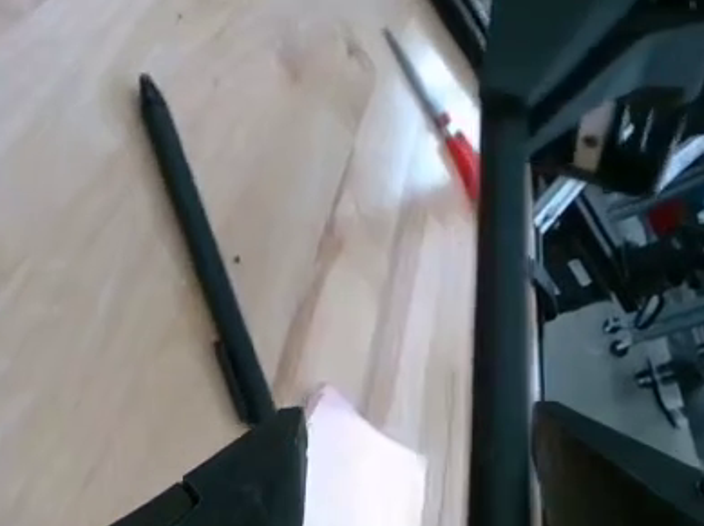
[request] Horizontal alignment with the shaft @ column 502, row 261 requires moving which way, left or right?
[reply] right
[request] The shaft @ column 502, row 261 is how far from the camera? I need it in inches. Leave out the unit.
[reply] 3.9
